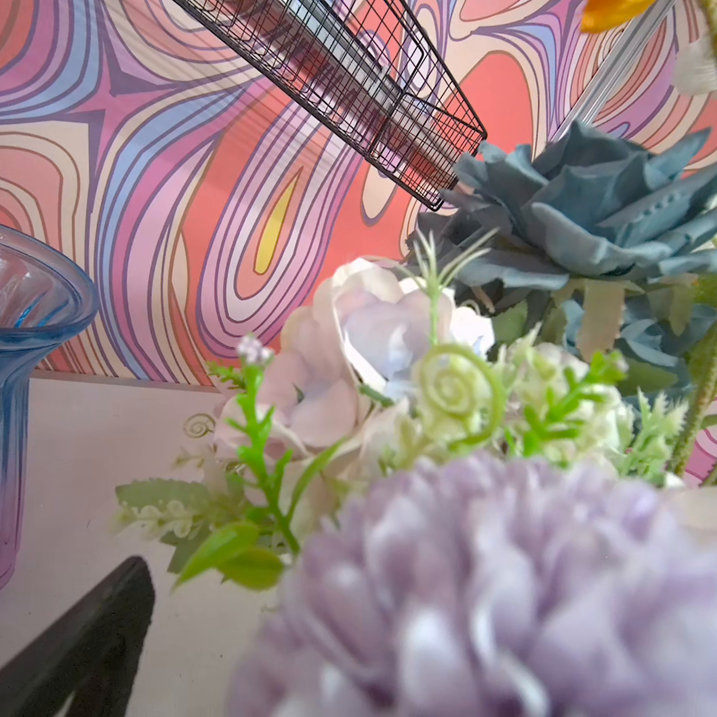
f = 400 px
To push the lilac pompom off the nearer of the photo's left and right edges, which side of it do I poke, right or left?
A) right
B) left
-> B
If this photo were cropped to just its right half, would most of the lilac pompom survive the crop?
A) no
B) yes
-> B
